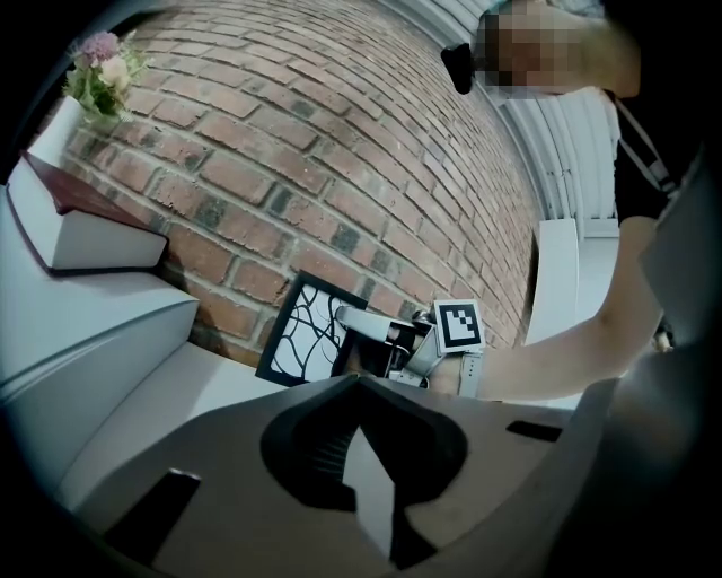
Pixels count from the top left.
Which of the spot at pixel (x=389, y=257) and the spot at pixel (x=485, y=195) is the camera farther from?
Options: the spot at pixel (x=485, y=195) | the spot at pixel (x=389, y=257)
Answer:
the spot at pixel (x=485, y=195)
For this image, determine the depth of the spot at pixel (x=401, y=154).
Options: 15.9 cm | 8.2 cm | 30.9 cm
Answer:
30.9 cm
Next, the distance between the spot at pixel (x=218, y=335) and the spot at pixel (x=393, y=194).
Options: 161.0 cm | 61.5 cm | 38.0 cm | 99.5 cm
Answer:
38.0 cm
From where this photo was taken, how far away is the spot at pixel (x=218, y=335)?
Options: 13.5 cm | 19.2 cm
Answer:
19.2 cm
Does the spot at pixel (x=393, y=194) lie beyond 50 cm of the camera?
Options: Yes | No
Answer:
No
What's the camera depth reading for the spot at pixel (x=310, y=262)?
Options: 24.8 cm | 112.3 cm | 52.8 cm
Answer:
24.8 cm
